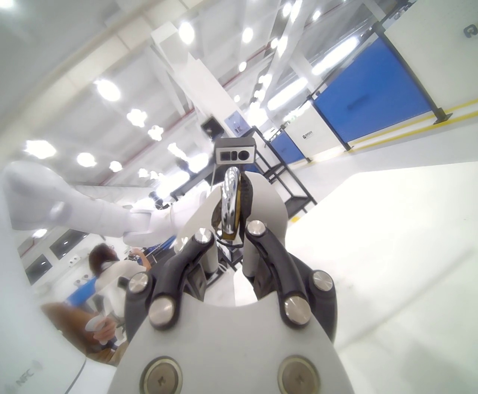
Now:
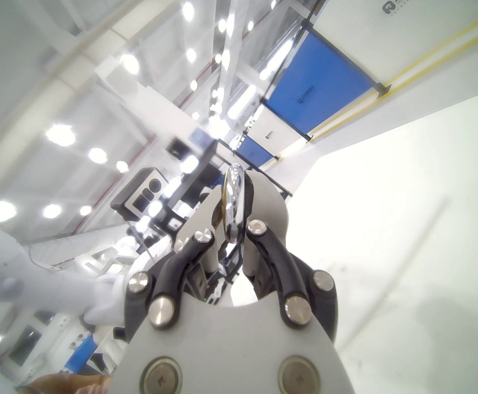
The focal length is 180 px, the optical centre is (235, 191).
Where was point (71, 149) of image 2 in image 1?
[114, 105]
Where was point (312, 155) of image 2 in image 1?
[347, 166]
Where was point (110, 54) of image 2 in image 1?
[169, 20]
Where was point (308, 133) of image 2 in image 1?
[349, 142]
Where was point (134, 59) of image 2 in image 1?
[191, 29]
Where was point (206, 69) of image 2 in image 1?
[259, 52]
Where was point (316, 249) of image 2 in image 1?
[327, 261]
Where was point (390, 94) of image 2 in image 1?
[448, 123]
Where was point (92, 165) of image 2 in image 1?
[129, 125]
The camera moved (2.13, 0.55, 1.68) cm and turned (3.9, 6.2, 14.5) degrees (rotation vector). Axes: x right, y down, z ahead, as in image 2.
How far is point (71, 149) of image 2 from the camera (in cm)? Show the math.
In image 1: (114, 105)
Lens distortion: too large to triangulate
Depth by eye ≈ 348.1 cm
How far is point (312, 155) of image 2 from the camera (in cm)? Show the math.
In image 1: (347, 166)
Lens distortion: small
Without the rotation = (347, 166) rotated by (-3.9, -6.2, -14.5) degrees = (313, 156)
Disparity in x = 313 - 312 = 1 px, too small to triangulate
Depth by eye ≈ 252.6 cm
